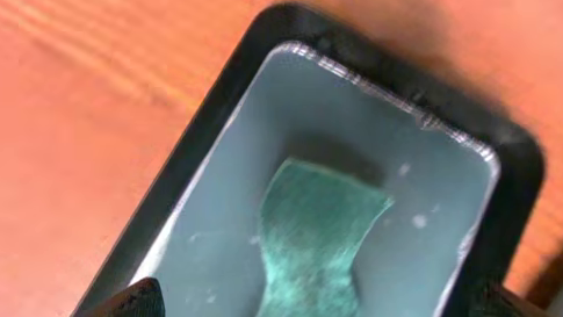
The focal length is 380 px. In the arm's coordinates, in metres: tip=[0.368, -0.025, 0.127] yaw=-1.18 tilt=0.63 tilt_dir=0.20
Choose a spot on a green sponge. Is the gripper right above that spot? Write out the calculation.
Green sponge: at (310, 264)
Going straight down, the gripper lands at: (287, 262)
Gap right in the picture ≈ 0.013 m
Gap up in the picture ≈ -0.001 m
Picture right, in the arm's axes = (cos(yaw), sin(yaw)) = (cos(-1.18), sin(-1.18)) = (0.381, -0.925)
Picture up, in the arm's axes = (-sin(yaw), cos(yaw)) = (0.925, 0.381)
Move = gap right * picture right + gap up * picture up = 0.013 * (0.381, -0.925) + (-0.001) * (0.925, 0.381) = (0.004, -0.012) m
Target = tip + move = (0.368, -0.025) + (0.004, -0.012) = (0.372, -0.037) m
Distance to move = sqrt(0.004^2 + (-0.012)^2) = 0.013 m
Lined up (within 0.02 m)? 0.013 < 0.02, so yes
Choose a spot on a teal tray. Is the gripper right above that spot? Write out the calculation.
Teal tray: at (236, 109)
Going straight down, the gripper lands at: (287, 262)
Gap right in the picture ≈ -0.032 m
Gap up in the picture ≈ 0.090 m
Picture right, in the arm's axes = (cos(yaw), sin(yaw)) = (cos(-1.18), sin(-1.18)) = (0.381, -0.925)
Picture up, in the arm's axes = (-sin(yaw), cos(yaw)) = (0.925, 0.381)
Move = gap right * picture right + gap up * picture up = -0.032 * (0.381, -0.925) + 0.090 * (0.925, 0.381) = (0.071, 0.064) m
Target = tip + move = (0.368, -0.025) + (0.071, 0.064) = (0.439, 0.039) m
Distance to move = sqrt(0.071^2 + 0.064^2) = 0.096 m
Lined up (within 0.02 m)? 0.096 >= 0.02, so no
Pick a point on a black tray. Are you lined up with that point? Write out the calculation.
Black tray: at (248, 76)
Going straight down, the gripper lands at: (287, 262)
Gap right in the picture ≈ -0.025 m
Gap up in the picture ≈ 0.111 m
Picture right, in the arm's axes = (cos(yaw), sin(yaw)) = (cos(-1.18), sin(-1.18)) = (0.381, -0.925)
Picture up, in the arm's axes = (-sin(yaw), cos(yaw)) = (0.925, 0.381)
Move = gap right * picture right + gap up * picture up = -0.025 * (0.381, -0.925) + 0.111 * (0.925, 0.381) = (0.093, 0.065) m
Target = tip + move = (0.368, -0.025) + (0.093, 0.065) = (0.461, 0.040) m
Distance to move = sqrt(0.093^2 + 0.065^2) = 0.113 m
Lined up (within 0.02 m)? 0.113 >= 0.02, so no
